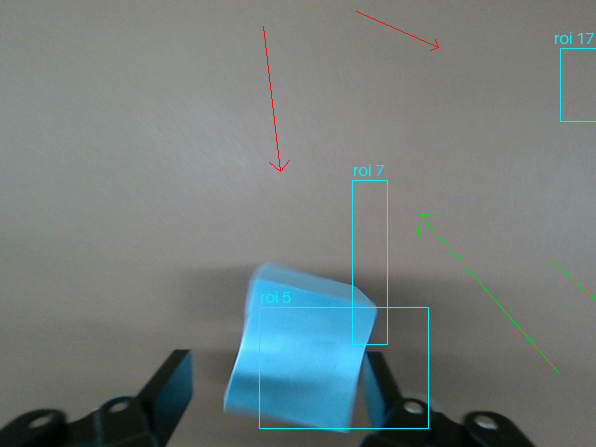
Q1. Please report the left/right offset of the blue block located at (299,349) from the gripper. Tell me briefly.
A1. Approximately 10 mm right.

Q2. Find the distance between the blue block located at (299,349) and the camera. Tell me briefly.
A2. About 157 mm from the camera.

